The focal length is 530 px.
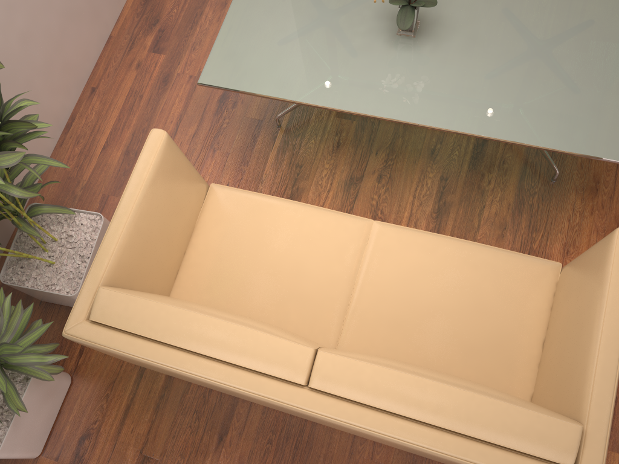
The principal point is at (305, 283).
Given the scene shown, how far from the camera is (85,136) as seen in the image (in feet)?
10.1

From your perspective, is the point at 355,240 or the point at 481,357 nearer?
the point at 481,357

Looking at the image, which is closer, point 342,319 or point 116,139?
point 342,319

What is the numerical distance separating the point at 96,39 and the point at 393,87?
1991 mm

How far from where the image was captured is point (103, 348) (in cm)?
183

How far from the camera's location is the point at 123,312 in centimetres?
181

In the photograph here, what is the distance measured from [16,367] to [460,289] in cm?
186

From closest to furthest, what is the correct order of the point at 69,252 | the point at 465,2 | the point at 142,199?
1. the point at 142,199
2. the point at 465,2
3. the point at 69,252

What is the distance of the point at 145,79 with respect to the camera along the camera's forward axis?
3.16 m

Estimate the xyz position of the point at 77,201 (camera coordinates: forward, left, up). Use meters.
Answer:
(2.96, 1.27, 0.46)

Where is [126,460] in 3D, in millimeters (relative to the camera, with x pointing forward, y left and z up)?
(2488, 838, -825)

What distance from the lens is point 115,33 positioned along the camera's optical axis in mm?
3304

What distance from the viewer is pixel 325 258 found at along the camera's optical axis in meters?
2.21

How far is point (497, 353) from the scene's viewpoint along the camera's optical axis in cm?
201

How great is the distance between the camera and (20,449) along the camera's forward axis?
239 centimetres

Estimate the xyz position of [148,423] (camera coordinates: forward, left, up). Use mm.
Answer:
(2530, 746, -661)

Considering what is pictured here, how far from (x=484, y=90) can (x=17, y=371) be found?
2261 millimetres

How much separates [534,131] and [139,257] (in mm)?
1623

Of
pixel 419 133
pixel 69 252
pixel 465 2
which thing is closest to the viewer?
pixel 465 2

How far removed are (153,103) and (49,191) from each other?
779mm

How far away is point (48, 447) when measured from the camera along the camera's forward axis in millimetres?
2557

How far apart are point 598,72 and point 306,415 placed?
1.79m

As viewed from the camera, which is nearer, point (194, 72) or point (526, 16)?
point (526, 16)
